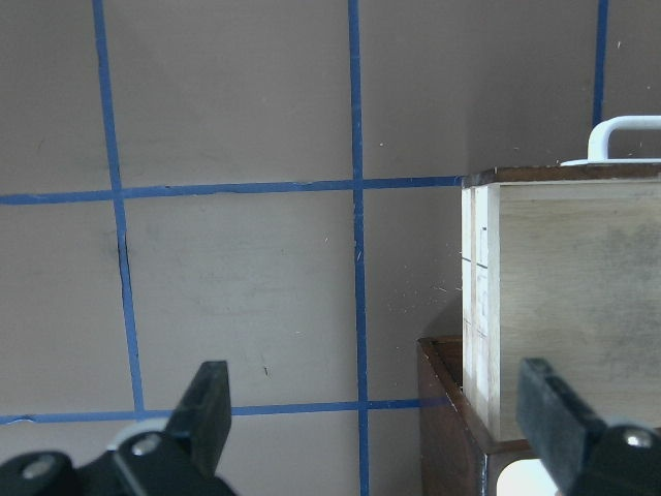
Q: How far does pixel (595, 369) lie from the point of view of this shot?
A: 38.3 centimetres
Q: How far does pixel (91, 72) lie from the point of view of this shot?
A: 45.7 centimetres
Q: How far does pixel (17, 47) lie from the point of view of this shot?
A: 45.1 centimetres
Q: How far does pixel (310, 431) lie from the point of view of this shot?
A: 52.0 centimetres
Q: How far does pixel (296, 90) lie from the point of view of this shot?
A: 46.5 centimetres
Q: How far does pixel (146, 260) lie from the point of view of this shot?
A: 48.7 centimetres
